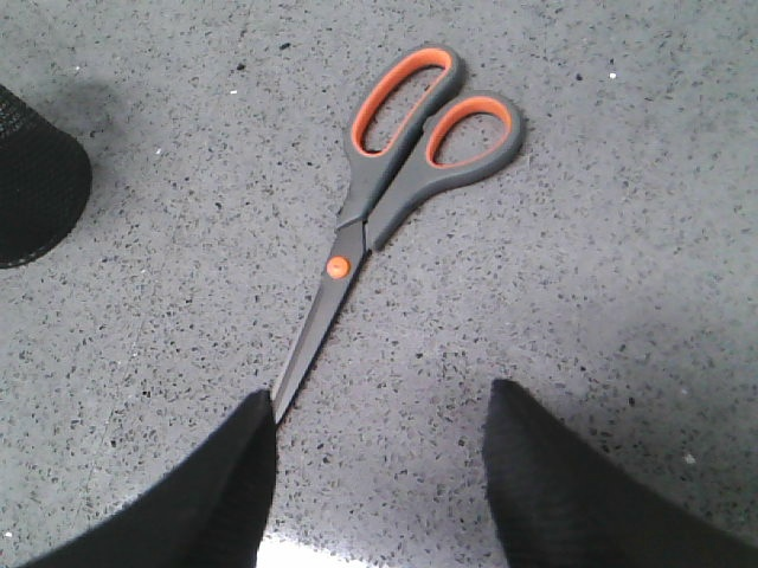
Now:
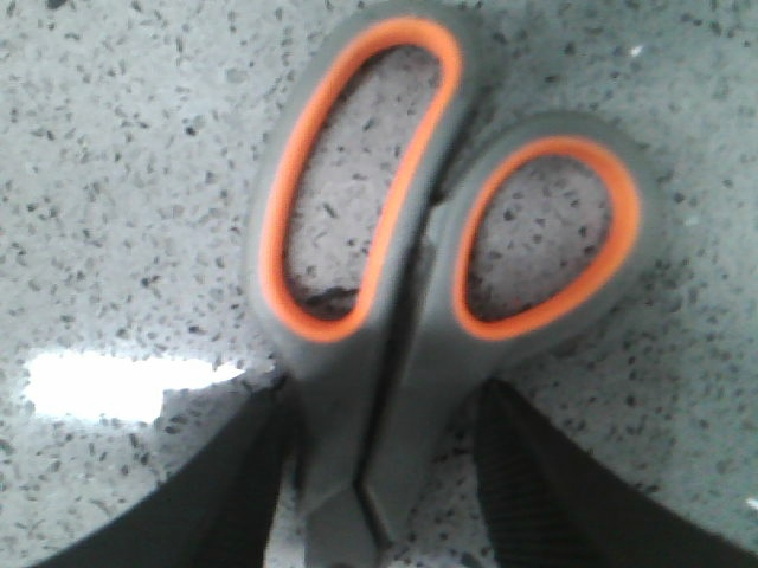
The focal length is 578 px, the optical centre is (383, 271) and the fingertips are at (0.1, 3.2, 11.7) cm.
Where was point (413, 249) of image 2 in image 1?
[416, 132]
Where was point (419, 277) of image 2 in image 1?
[416, 142]
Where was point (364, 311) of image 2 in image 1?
[388, 147]
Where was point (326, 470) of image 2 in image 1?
[352, 207]
